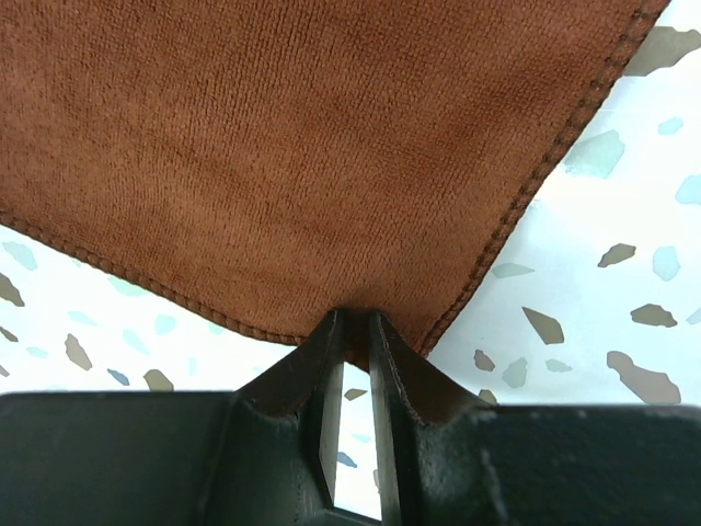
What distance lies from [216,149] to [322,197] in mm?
34

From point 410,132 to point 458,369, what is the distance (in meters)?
0.09

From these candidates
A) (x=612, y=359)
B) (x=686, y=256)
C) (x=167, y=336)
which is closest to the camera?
(x=686, y=256)

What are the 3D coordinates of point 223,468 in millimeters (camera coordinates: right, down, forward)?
(-11, 16, 35)

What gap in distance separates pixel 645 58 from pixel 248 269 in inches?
4.91

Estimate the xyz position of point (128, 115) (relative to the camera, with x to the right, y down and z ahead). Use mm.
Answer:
(-70, -46, 129)

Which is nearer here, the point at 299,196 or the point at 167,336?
the point at 299,196

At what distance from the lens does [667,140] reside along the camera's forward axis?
0.11 metres

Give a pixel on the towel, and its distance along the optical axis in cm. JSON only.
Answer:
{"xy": [296, 144], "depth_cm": 12.4}

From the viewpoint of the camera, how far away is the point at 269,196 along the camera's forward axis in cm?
13.2

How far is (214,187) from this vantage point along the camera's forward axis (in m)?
0.13

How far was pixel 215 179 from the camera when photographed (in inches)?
5.22

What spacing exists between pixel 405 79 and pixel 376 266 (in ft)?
0.18

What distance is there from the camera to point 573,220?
0.12m

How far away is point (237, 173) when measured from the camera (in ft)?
0.43

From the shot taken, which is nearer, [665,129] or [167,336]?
[665,129]

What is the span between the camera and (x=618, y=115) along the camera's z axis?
0.11m

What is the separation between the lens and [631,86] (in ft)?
0.34
